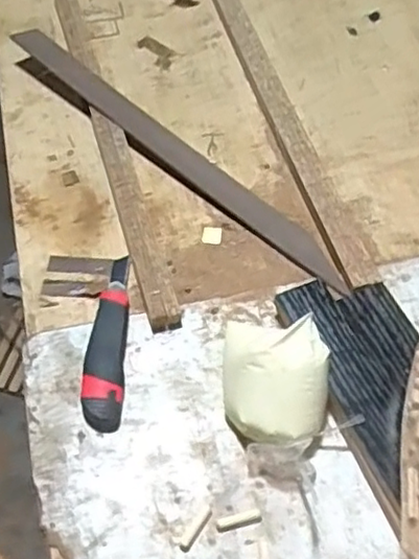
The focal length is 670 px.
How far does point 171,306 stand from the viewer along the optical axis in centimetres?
67.4

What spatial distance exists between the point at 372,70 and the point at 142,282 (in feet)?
1.432

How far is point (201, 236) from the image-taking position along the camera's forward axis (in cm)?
74.2

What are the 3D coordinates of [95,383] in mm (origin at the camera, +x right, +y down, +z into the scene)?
(-108, 98, 630)

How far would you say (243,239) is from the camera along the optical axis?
0.748m

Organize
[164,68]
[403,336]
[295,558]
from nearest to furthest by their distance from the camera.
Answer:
[295,558]
[403,336]
[164,68]

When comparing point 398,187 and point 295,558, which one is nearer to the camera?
point 295,558

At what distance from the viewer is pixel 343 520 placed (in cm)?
59.0

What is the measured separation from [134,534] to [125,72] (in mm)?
575

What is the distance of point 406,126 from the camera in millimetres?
829

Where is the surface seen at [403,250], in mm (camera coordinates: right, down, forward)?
(210, -32, 741)

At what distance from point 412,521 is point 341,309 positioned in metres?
0.203

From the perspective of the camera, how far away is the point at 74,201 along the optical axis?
2.504ft

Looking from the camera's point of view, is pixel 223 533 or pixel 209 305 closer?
pixel 223 533

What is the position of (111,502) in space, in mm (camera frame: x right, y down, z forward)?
(-87, 195, 591)

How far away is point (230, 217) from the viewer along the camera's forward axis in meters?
0.773

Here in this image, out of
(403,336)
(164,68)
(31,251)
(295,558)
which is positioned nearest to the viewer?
(295,558)

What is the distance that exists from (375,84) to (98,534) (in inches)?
24.83

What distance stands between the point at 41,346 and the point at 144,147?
0.282 meters

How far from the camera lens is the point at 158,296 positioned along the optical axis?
0.675 m

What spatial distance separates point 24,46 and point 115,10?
0.472ft

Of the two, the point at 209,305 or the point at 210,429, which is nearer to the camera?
the point at 210,429

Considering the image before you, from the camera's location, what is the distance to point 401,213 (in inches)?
30.13
